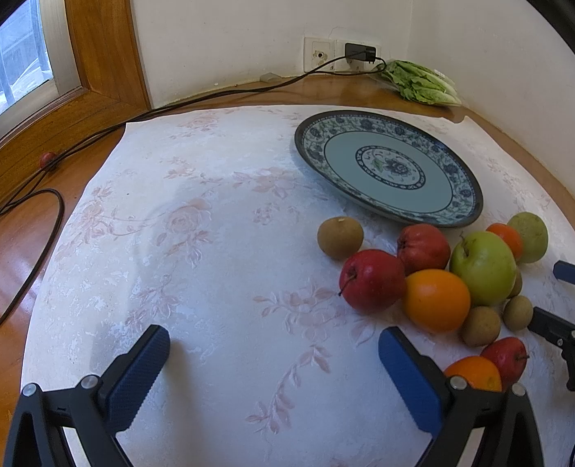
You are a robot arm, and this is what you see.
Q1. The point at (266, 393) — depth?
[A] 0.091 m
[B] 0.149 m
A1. [A] 0.091 m

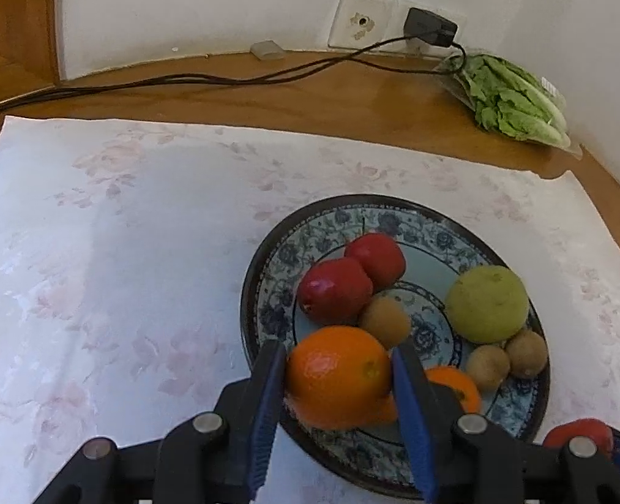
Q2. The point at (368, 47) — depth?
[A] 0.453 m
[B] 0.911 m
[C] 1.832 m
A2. [A] 0.453 m

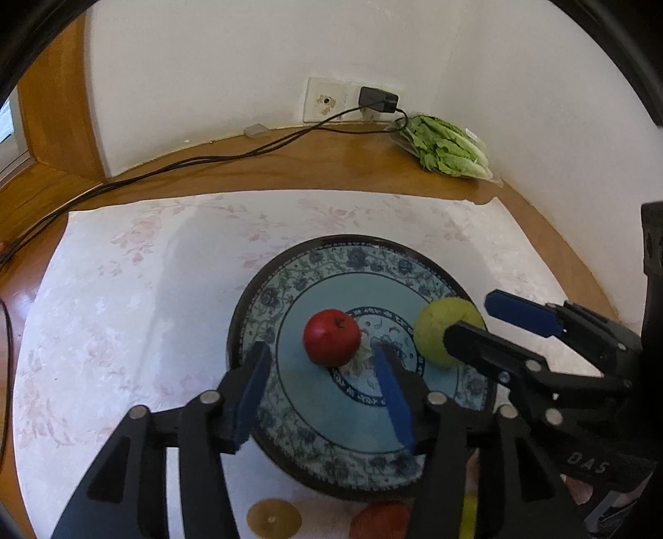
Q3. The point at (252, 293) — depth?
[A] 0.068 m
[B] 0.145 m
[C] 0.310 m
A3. [B] 0.145 m

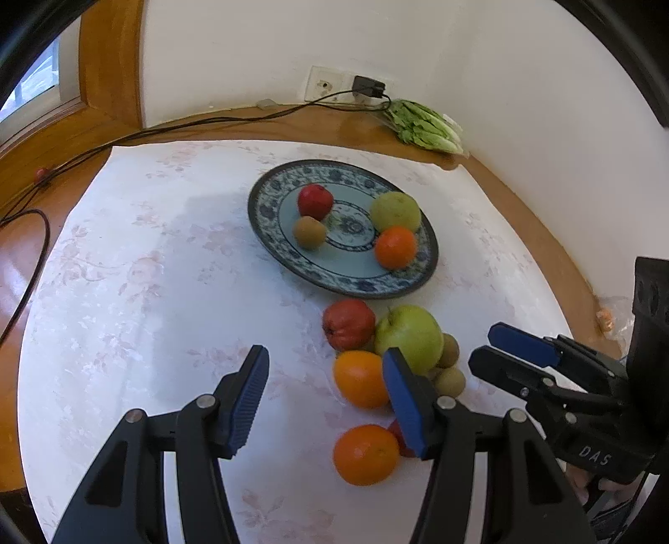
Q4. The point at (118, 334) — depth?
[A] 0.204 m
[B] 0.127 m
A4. [B] 0.127 m

